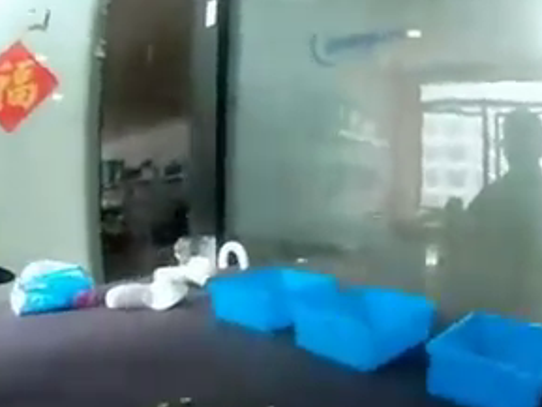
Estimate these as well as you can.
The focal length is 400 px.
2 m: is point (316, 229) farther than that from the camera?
nope
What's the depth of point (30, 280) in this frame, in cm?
56.3 cm
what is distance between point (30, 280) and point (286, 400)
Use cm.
48.3 cm
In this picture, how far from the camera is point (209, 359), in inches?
16.1 in
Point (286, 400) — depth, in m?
0.319 m
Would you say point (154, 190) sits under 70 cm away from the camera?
nope
